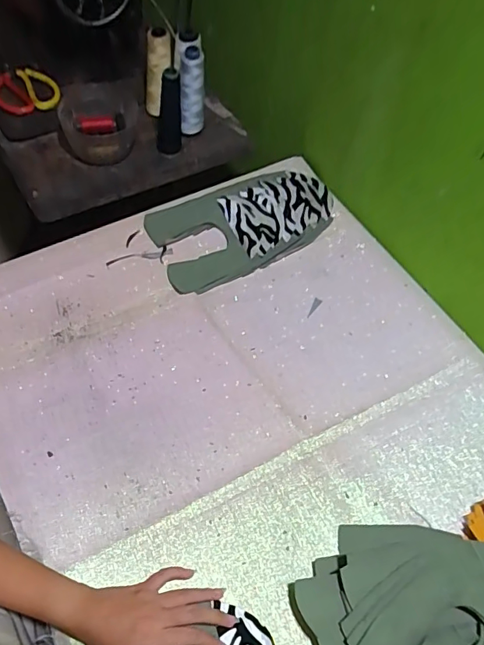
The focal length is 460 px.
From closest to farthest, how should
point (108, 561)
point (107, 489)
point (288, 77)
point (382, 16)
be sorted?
point (108, 561) → point (107, 489) → point (382, 16) → point (288, 77)

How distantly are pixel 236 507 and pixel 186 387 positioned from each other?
16.6 cm

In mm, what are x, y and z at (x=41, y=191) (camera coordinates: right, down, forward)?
(-319, -194, 757)

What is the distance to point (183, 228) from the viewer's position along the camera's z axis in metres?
0.72

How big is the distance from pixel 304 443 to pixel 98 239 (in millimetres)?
416

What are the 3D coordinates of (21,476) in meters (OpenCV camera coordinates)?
(-0.249, 0.172, 0.467)

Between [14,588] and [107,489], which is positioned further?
[107,489]

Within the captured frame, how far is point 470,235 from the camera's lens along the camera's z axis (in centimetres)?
65.3

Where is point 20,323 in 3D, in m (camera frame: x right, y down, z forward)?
(-0.297, 0.003, 0.599)

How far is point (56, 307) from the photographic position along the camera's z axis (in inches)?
24.33

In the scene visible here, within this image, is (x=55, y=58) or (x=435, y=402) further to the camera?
(x=55, y=58)

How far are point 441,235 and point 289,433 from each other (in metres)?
0.33

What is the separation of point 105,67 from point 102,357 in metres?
0.59

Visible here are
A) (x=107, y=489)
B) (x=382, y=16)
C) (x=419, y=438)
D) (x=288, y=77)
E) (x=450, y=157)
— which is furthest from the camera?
(x=288, y=77)

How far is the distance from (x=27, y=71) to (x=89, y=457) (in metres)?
0.71

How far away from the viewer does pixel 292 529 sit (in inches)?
18.83

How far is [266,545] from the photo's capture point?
46.3cm

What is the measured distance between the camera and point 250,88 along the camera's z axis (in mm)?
940

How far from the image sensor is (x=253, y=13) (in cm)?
94.2

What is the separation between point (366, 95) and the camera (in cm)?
73.8

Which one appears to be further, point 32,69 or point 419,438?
point 32,69

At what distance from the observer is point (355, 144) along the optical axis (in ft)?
2.52

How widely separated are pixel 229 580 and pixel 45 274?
47.4cm
